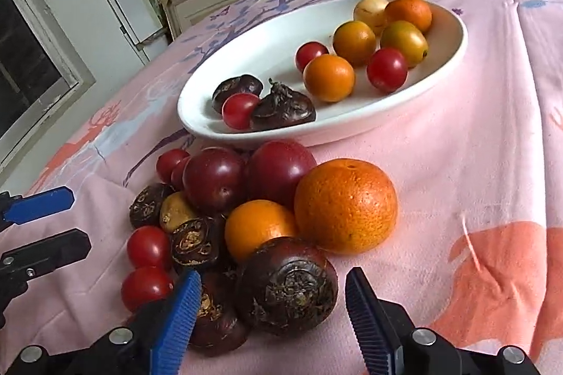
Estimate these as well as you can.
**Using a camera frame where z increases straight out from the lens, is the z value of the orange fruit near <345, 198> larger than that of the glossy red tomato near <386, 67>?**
no

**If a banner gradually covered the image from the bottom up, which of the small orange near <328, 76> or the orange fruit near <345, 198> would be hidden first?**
the orange fruit

